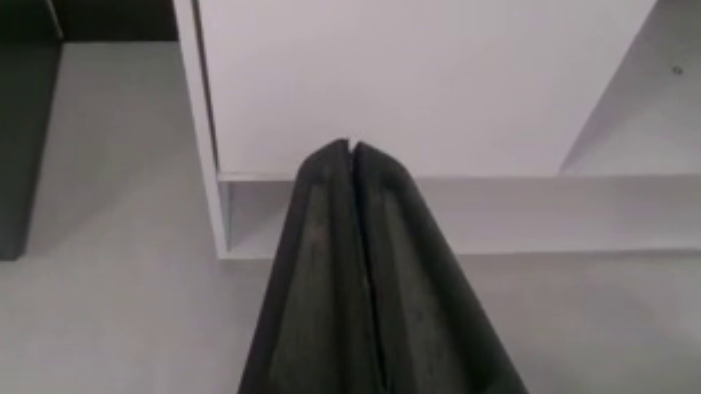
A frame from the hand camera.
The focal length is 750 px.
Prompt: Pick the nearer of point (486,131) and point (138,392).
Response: Point (486,131)

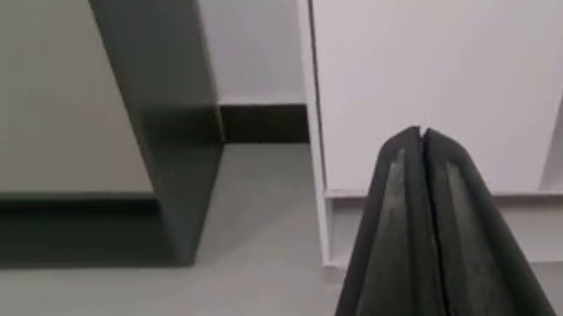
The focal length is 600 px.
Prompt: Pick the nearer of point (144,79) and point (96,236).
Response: Point (144,79)

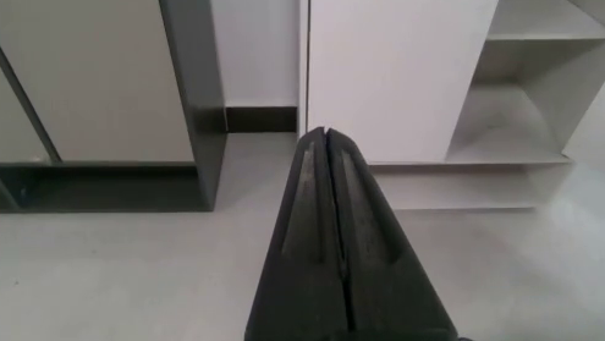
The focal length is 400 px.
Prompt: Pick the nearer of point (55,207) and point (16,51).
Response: Point (16,51)

